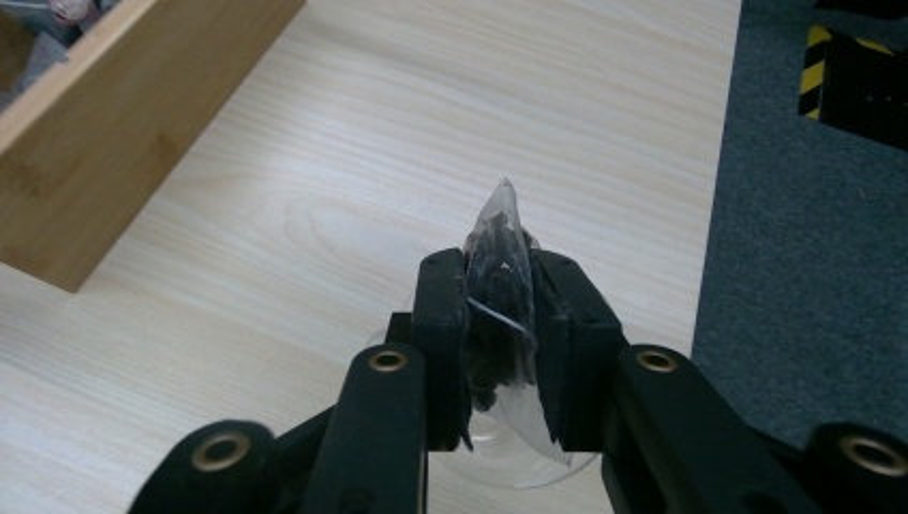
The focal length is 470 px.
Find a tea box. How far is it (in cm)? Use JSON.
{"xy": [118, 118], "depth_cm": 21.3}
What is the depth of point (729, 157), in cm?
114.4
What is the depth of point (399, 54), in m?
0.30
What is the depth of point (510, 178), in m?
0.27
